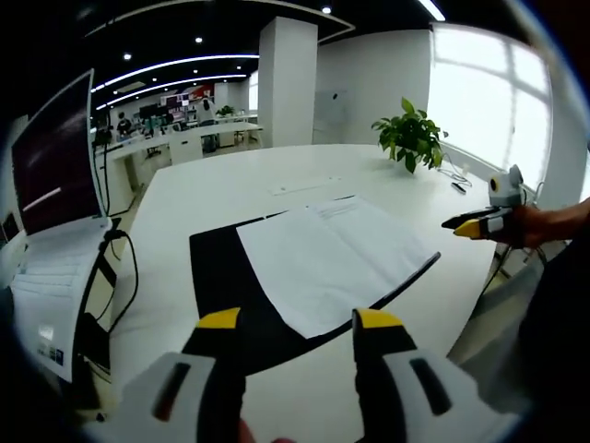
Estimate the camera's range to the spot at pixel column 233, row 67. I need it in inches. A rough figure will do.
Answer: 197 inches
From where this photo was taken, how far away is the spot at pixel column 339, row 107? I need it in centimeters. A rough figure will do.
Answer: 294 centimeters
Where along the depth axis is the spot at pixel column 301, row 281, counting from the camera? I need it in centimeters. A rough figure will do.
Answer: 31 centimeters
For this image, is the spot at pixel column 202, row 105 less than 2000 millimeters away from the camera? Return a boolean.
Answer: false
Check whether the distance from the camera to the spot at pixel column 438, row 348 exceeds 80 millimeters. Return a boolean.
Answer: true
